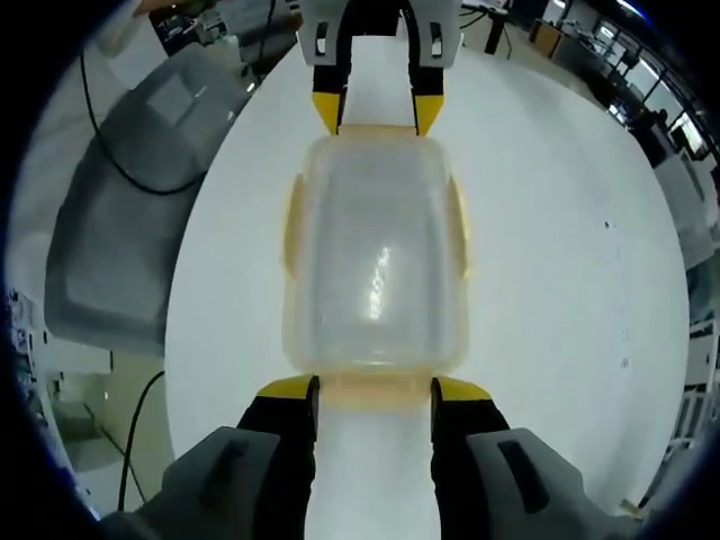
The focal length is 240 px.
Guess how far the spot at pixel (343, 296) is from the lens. 0.194 m
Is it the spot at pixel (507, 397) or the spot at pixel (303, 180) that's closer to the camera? The spot at pixel (507, 397)
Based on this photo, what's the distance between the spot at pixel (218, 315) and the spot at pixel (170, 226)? 0.184 m
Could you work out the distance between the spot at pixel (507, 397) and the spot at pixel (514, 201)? 0.210 m
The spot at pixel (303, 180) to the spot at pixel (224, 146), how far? 0.167 m
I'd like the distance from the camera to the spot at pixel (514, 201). 0.228 m
